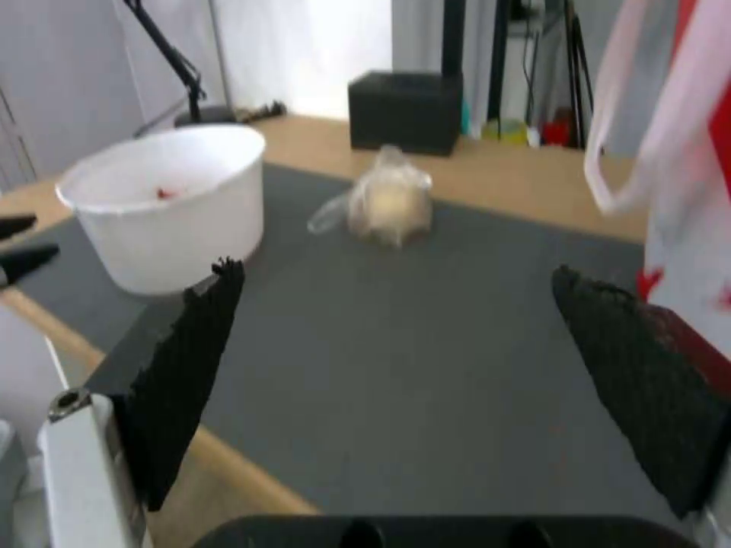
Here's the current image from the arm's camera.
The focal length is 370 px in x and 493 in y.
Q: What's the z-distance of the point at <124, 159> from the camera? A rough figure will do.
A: 49 cm
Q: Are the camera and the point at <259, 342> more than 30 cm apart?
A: Yes
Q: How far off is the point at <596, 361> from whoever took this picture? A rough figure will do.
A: 10 cm
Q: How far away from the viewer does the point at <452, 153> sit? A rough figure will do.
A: 70 cm
